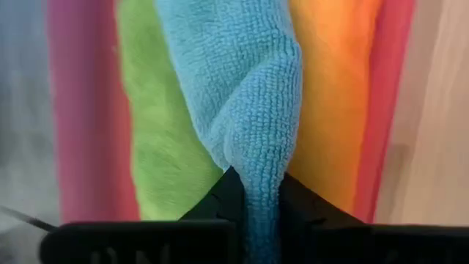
<question>How much must you move, and which ways, to put your fingers on the towel at (233, 45)?</question>
<answer>left 1.2 cm, up 5.7 cm, forward 1.4 cm</answer>
